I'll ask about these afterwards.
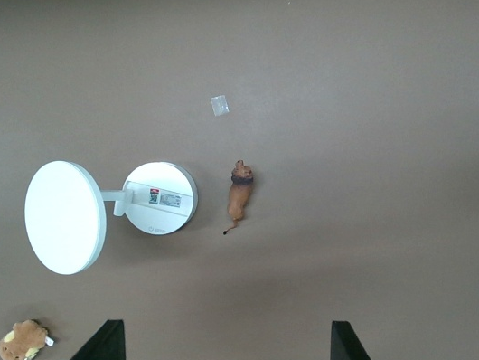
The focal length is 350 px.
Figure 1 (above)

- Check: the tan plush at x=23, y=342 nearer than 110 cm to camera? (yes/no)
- yes
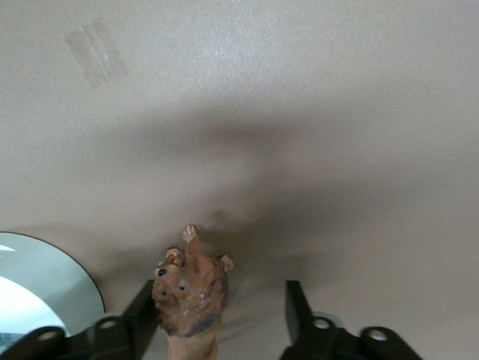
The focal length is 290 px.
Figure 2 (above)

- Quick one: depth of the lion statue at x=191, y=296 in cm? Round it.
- roughly 12 cm
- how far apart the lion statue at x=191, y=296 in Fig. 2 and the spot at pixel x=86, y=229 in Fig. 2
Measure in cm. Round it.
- roughly 10 cm
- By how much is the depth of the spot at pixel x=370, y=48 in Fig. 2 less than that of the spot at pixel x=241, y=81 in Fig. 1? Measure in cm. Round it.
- 42 cm
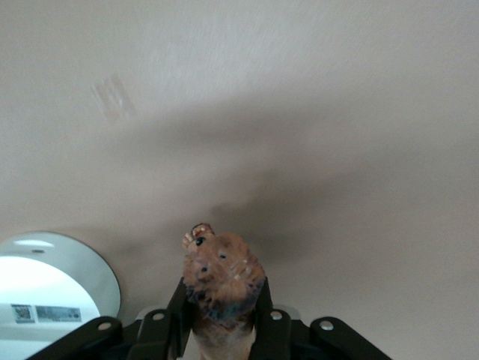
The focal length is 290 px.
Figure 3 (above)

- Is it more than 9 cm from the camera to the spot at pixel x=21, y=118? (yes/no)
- yes
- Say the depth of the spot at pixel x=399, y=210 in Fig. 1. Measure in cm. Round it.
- roughly 57 cm
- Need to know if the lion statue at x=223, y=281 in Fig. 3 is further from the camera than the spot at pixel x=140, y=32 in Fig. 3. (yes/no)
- no
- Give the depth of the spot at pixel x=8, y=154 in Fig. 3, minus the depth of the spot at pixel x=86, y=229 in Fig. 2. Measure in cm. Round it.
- 4 cm
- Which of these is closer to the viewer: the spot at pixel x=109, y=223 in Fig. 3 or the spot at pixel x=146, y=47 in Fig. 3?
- the spot at pixel x=146, y=47 in Fig. 3
